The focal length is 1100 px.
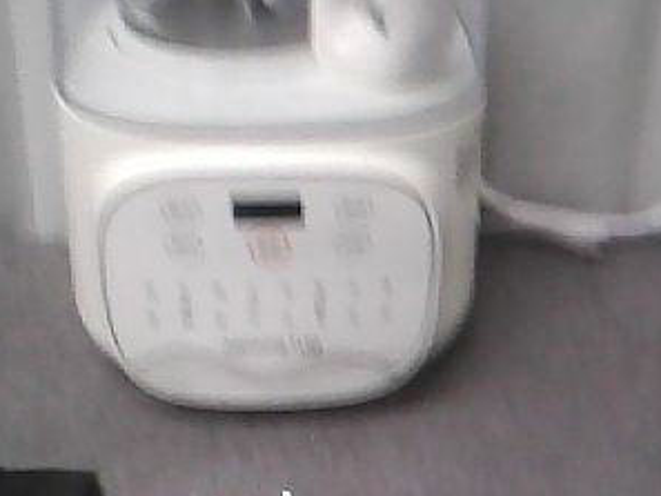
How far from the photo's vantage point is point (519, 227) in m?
0.68

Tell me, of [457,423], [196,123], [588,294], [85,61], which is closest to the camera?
[196,123]

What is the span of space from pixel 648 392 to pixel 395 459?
14.2 centimetres

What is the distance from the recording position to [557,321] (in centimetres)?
61.8

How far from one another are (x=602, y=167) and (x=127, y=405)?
1.067 ft

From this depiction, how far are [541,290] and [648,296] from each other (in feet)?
0.20

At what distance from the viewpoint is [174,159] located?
1.515ft

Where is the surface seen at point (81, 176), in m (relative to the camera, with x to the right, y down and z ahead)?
(-0.108, -0.031, 0.491)

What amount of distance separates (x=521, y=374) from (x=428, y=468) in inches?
3.45

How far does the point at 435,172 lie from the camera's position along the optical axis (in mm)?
478

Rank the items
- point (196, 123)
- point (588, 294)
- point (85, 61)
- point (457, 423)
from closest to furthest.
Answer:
1. point (196, 123)
2. point (85, 61)
3. point (457, 423)
4. point (588, 294)

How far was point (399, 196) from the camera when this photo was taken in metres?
0.47

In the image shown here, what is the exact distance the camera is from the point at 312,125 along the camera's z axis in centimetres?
46.2

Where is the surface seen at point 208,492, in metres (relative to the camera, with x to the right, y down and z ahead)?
(-0.056, 0.113, 0.512)

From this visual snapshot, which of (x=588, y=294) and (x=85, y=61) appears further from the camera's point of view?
(x=588, y=294)

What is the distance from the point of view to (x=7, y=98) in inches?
26.19

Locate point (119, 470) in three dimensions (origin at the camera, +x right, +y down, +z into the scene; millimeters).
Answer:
(-98, 104, 525)

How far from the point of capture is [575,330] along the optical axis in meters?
0.61

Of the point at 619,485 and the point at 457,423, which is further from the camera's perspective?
the point at 457,423

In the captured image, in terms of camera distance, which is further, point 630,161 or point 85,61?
point 630,161

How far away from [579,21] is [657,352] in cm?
19.7

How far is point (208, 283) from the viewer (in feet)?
1.61

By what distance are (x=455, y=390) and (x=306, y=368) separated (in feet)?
0.31
